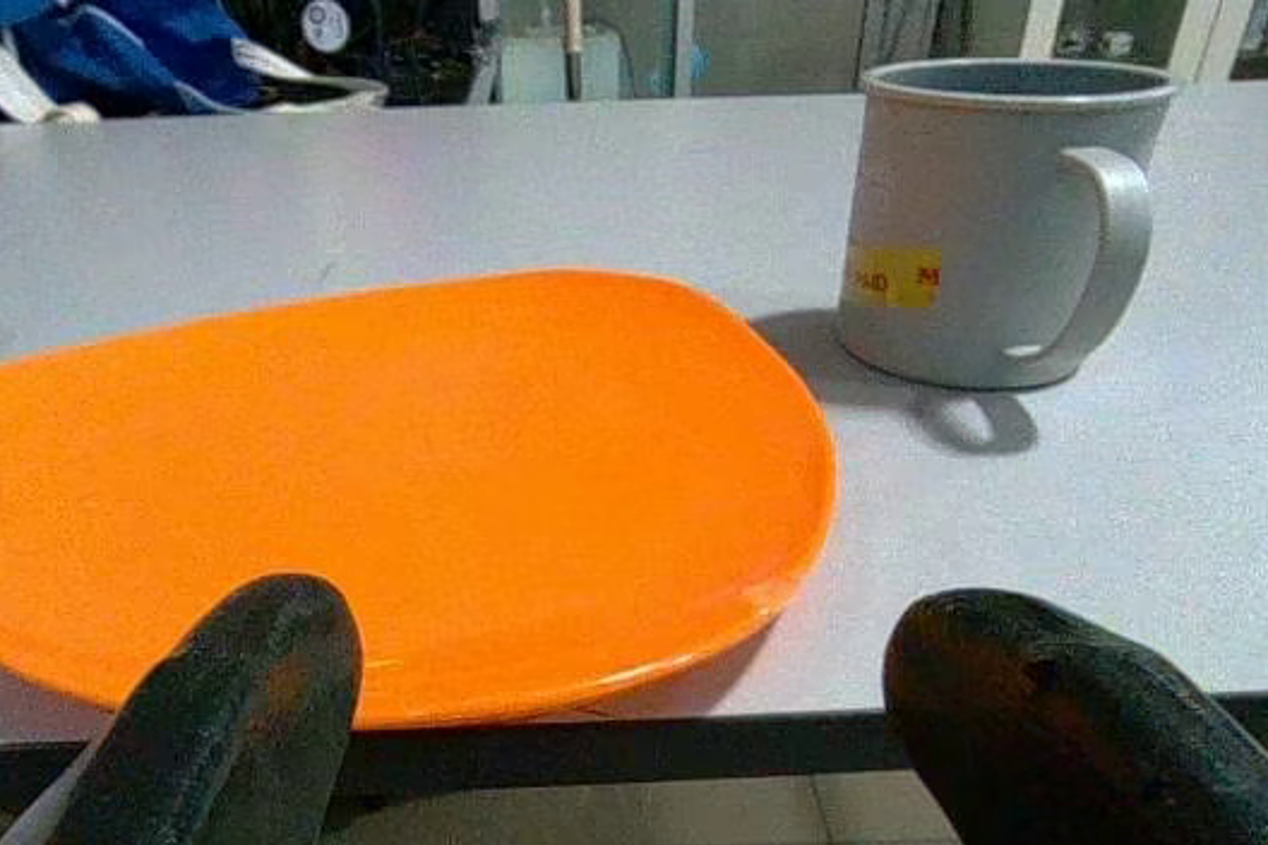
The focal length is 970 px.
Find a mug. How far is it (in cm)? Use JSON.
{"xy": [993, 217], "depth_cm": 26.2}
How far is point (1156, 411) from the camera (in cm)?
27.6
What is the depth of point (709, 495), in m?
0.223
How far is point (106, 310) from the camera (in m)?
0.365
